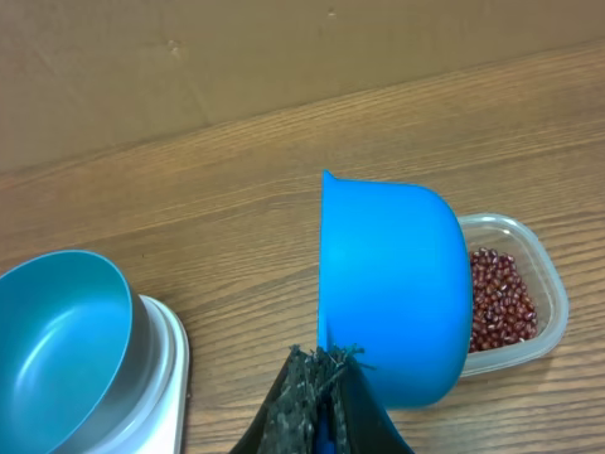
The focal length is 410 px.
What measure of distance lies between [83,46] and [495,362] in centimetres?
52.5

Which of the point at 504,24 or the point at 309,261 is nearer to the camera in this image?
the point at 309,261

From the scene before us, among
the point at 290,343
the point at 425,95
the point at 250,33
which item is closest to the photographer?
the point at 290,343

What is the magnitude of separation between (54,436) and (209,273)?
184mm

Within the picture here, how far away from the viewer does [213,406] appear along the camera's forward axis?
358 millimetres

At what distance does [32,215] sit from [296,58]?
0.396 metres

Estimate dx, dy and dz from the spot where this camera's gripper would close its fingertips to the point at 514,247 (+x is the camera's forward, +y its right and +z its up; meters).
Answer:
(0.217, 0.162, 0.018)

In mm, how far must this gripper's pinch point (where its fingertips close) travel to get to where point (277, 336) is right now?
293

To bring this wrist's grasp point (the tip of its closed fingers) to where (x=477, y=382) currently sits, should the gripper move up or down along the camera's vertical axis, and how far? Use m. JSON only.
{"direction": "down", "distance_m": 0.090}

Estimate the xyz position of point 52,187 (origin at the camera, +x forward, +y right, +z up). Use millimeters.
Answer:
(576, -337, 54)

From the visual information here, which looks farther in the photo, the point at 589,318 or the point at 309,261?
the point at 309,261

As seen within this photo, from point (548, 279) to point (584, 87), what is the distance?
316 mm

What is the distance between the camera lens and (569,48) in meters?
0.500

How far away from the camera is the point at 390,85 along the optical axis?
21.13 inches

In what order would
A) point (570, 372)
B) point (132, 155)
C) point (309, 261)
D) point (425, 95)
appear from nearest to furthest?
point (570, 372)
point (309, 261)
point (425, 95)
point (132, 155)

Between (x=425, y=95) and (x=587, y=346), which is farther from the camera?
(x=425, y=95)

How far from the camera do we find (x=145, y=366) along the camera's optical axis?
1.082 feet

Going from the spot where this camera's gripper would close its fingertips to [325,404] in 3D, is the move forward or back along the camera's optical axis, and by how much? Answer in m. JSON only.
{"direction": "back", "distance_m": 0.022}

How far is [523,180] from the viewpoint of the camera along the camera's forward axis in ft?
1.341

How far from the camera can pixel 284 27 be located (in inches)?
18.57

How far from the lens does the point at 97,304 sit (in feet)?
1.277

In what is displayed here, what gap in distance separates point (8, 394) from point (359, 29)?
19.76 inches

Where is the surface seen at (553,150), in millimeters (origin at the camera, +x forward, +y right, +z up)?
(419, 271, 82)

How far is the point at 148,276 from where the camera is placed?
17.83 inches

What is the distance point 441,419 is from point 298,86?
1.369 feet

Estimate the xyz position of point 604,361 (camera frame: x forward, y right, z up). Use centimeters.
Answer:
(30.0, 23.6, -10.5)

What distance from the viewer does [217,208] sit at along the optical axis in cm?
48.5
